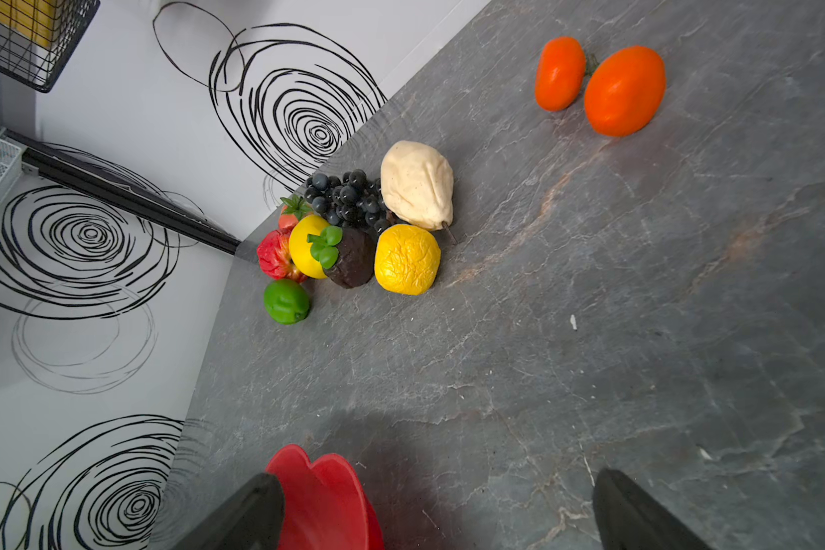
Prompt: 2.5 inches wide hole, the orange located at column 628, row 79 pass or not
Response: yes

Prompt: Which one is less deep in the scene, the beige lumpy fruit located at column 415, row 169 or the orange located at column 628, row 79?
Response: the orange

